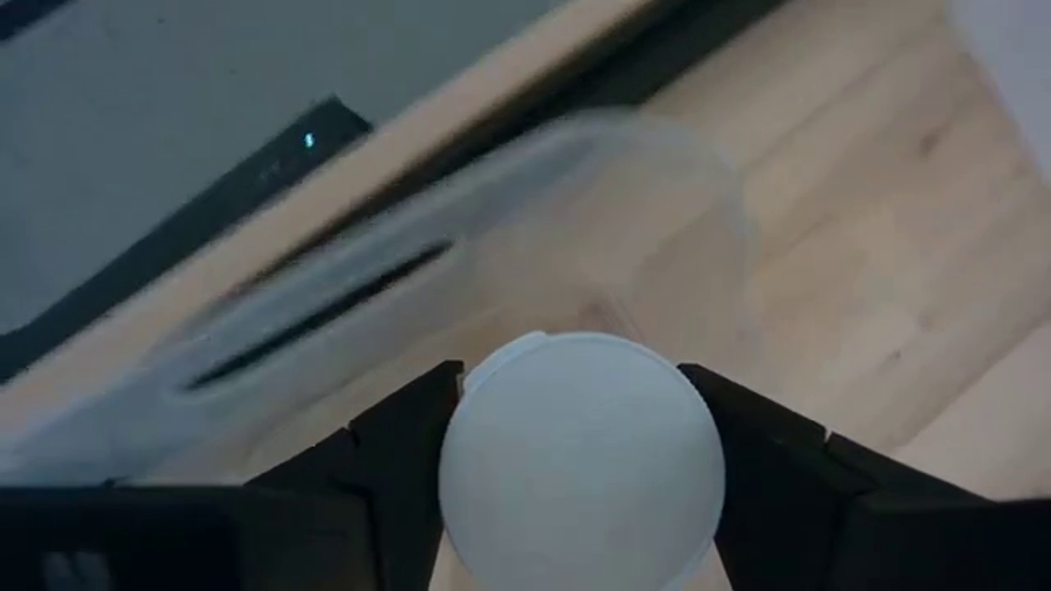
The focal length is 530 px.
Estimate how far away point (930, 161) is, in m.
0.16
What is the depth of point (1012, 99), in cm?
16.1
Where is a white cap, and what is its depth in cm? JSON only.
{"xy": [582, 476], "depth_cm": 7.9}
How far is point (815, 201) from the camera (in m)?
0.15
